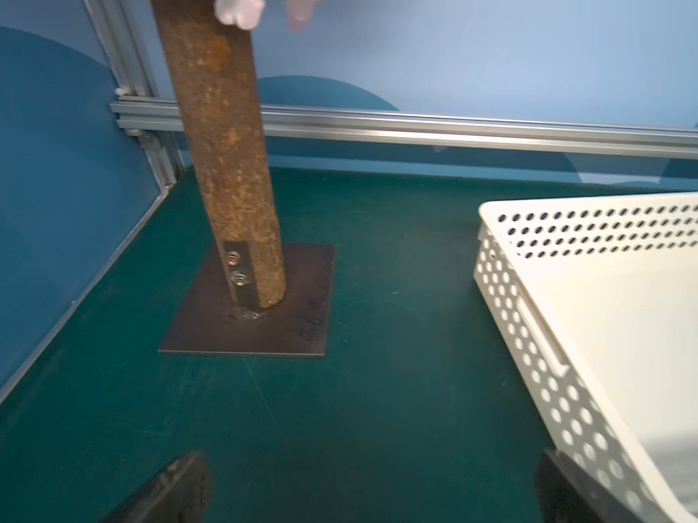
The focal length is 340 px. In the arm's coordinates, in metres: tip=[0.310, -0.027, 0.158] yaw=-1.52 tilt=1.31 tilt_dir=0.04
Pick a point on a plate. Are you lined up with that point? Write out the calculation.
Plate: pixel (256, 315)
Where the gripper would land, going straight down: below the picture
Error right in the picture ≈ -0.100 m
Error up in the picture ≈ 0.163 m
Picture right, in the arm's axes = (cos(yaw), sin(yaw)) = (cos(-1.52), sin(-1.52)) = (0.051, -0.999)
Picture up, in the arm's axes = (-sin(yaw), cos(yaw)) = (0.999, 0.051)
Move = error right × picture right + error up × picture up = -0.100 × (0.051, -0.999) + 0.163 × (0.999, 0.051) = (0.158, 0.108) m
Goal = tip + move = (0.310, -0.027) + (0.158, 0.108) = (0.468, 0.081) m
Distance to move = √(0.158² + 0.108²) = 0.191 m
Lined up (within 0.02 m)? 0.191 ≥ 0.02, so no
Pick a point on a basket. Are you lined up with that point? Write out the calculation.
Basket: pixel (685, 345)
Where the gripper would land, going straight down: below the picture
Error right in the picture ≈ 0.289 m
Error up in the picture ≈ 0.145 m
Picture right, in the arm's axes = (cos(yaw), sin(yaw)) = (cos(-1.52), sin(-1.52)) = (0.051, -0.999)
Picture up, in the arm's axes = (-sin(yaw), cos(yaw)) = (0.999, 0.051)
Move = error right × picture right + error up × picture up = 0.289 × (0.051, -0.999) + 0.145 × (0.999, 0.051) = (0.160, -0.281) m
Goal = tip + move = (0.310, -0.027) + (0.160, -0.281) = (0.470, -0.308) m
Distance to move = √(0.160² + (-0.281)²) = 0.323 m
Lined up (within 0.02 m)? 0.323 ≥ 0.02, so no
